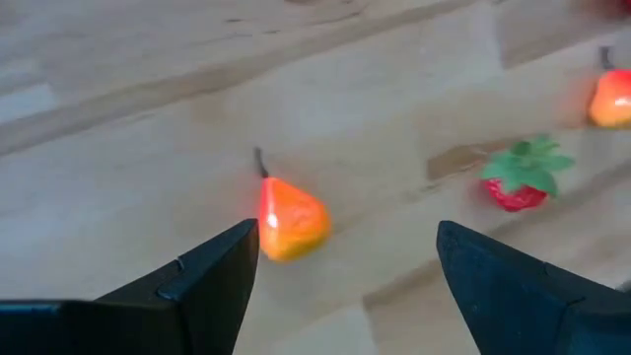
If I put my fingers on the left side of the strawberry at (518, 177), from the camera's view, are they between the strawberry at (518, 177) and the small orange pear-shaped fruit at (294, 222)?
Yes

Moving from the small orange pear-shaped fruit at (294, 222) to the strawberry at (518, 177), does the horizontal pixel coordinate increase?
Yes

